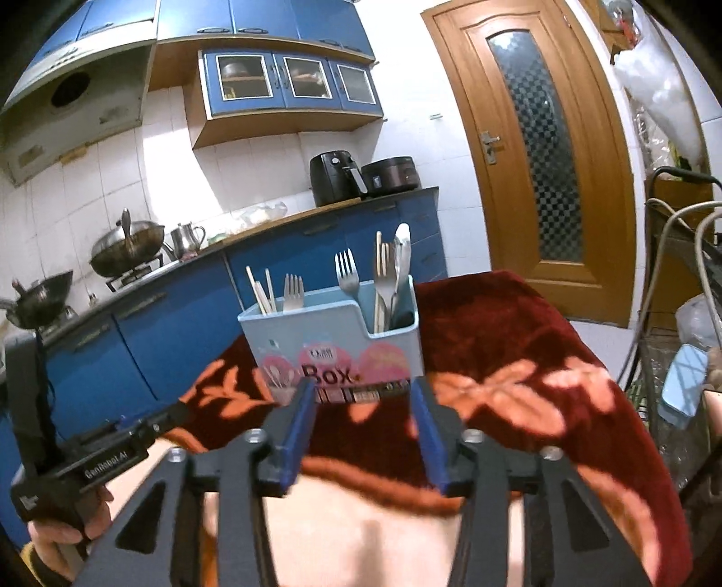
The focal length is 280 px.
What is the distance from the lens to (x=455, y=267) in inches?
64.48

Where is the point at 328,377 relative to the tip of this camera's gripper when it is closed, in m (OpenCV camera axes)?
(-0.035, 0.030, 0.150)

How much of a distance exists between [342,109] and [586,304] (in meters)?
1.670

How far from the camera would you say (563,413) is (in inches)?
7.15

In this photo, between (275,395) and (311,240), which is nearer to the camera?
(275,395)

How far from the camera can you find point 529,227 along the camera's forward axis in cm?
121.5

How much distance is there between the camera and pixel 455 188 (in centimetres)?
139.8

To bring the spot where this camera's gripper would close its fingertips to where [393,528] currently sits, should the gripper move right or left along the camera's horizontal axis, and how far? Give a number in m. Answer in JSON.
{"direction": "right", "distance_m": 0.021}

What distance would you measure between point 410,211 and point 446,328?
44.45 inches

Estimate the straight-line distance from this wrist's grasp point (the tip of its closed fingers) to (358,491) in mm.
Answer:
113

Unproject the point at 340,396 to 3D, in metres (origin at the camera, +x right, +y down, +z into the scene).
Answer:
(-0.023, 0.090, 0.289)

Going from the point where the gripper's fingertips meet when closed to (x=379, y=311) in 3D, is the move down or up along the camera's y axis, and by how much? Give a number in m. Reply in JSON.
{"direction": "up", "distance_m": 0.038}

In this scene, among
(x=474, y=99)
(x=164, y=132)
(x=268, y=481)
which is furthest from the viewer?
(x=474, y=99)

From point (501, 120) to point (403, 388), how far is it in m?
1.460

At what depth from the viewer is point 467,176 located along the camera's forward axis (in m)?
1.318

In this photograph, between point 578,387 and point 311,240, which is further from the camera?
point 311,240

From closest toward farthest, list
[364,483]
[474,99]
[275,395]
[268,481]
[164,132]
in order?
[268,481]
[364,483]
[275,395]
[164,132]
[474,99]

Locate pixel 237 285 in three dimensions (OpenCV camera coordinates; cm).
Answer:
(-37.9, -8.5, 78.1)

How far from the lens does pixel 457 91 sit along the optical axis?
1.072 meters

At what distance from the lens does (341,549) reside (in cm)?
13.5

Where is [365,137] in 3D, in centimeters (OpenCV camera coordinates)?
(2.8, -117.6, 159.3)

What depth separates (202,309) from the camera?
70.8 cm

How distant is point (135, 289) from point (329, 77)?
1392mm

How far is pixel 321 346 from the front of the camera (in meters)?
0.267

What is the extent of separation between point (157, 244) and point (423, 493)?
3.293 ft

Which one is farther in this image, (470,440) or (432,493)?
(432,493)

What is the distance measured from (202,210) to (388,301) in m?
1.200
